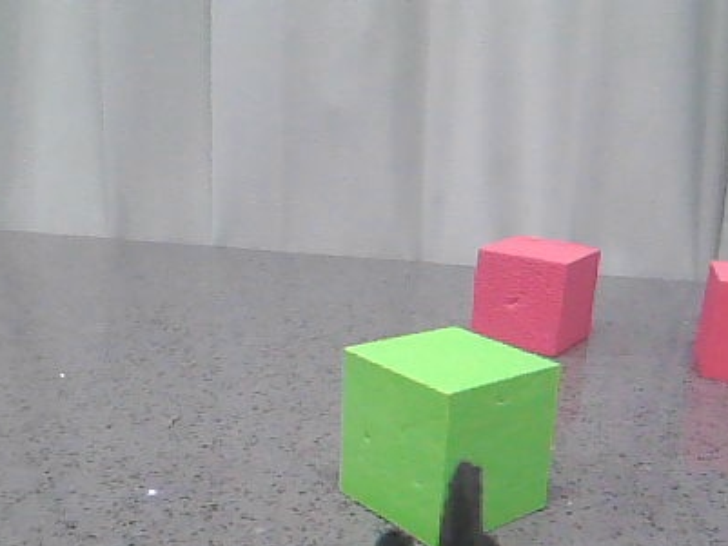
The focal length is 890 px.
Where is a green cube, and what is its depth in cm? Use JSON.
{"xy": [438, 398], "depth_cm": 30.4}
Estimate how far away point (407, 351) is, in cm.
34.2
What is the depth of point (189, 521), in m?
0.33
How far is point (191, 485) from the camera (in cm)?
35.9
